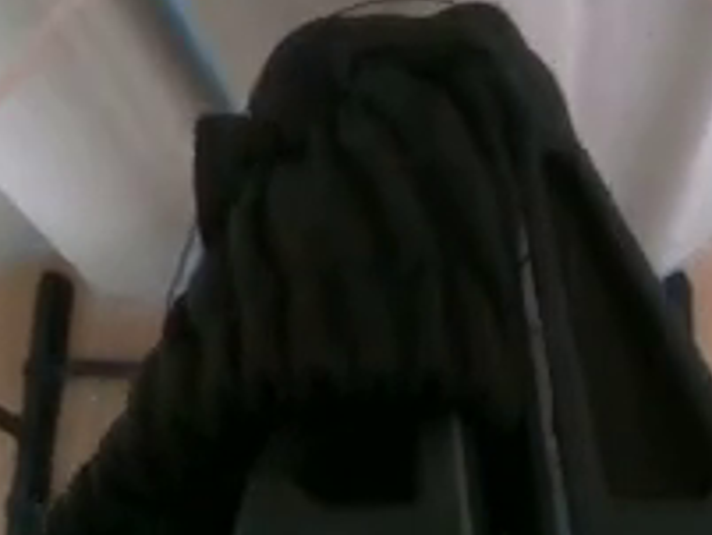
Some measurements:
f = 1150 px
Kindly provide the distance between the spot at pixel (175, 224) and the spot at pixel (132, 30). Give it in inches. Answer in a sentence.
The vector from the spot at pixel (175, 224) to the spot at pixel (132, 30) has a length of 21.6 in.
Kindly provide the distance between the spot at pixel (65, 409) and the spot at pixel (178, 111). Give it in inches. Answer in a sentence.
The vector from the spot at pixel (65, 409) to the spot at pixel (178, 111) has a length of 24.0 in.
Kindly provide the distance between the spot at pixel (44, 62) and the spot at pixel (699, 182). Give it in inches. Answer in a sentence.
The vector from the spot at pixel (44, 62) to the spot at pixel (699, 182) has a length of 23.4 in.
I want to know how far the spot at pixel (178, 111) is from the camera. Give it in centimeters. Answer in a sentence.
The estimated depth of the spot at pixel (178, 111) from the camera is 94.1 cm.
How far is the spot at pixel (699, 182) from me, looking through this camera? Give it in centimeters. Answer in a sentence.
Looking through the camera, the spot at pixel (699, 182) is about 105.5 cm away.
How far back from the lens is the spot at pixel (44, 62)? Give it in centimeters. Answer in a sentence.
The distance between the lens and the spot at pixel (44, 62) is 98.5 cm.
